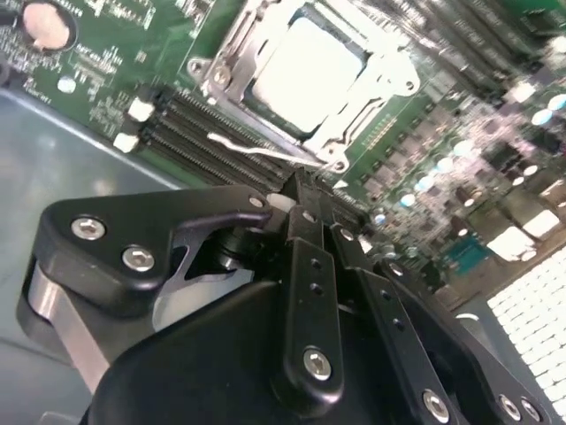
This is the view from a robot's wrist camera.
<question>Given point (391, 387) and point (407, 190), return the one closer to the camera.</question>
<answer>point (391, 387)</answer>
<question>which is deeper point (276, 339) or point (42, 142)</question>
<answer>point (42, 142)</answer>
<question>Which object, point (527, 258) or point (516, 27), has more distance to the camera?</question>
<answer>point (527, 258)</answer>
<question>From where this photo was taken, how far away is point (302, 151)?</question>
<answer>7.8 inches</answer>
